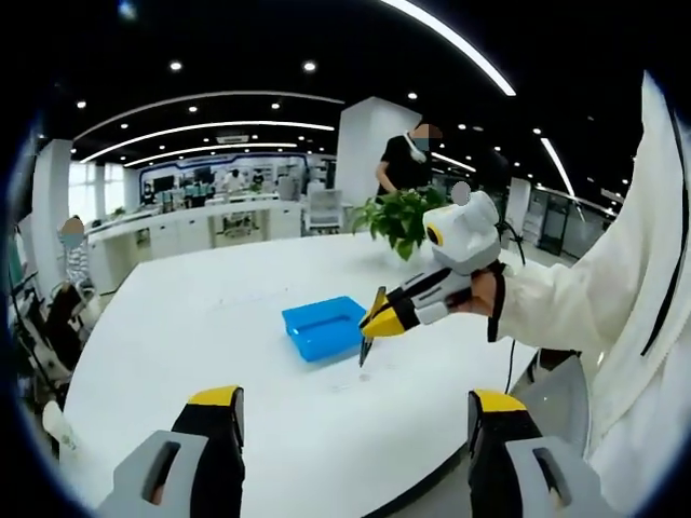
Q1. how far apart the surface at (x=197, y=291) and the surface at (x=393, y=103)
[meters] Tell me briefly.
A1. My estimate is 3.54 m.

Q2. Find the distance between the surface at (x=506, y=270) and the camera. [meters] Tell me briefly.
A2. About 0.23 m.

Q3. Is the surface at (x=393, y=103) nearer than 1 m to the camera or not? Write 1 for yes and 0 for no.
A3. 0

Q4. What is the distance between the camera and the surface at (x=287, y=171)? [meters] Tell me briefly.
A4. 5.11 m, roughly.

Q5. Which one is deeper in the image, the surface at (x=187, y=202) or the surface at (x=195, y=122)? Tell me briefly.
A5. Farther: the surface at (x=187, y=202)

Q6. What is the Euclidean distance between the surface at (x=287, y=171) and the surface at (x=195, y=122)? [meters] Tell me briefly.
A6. 2.73 m

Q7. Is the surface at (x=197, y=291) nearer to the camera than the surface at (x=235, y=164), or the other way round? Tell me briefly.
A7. The surface at (x=197, y=291), I think.

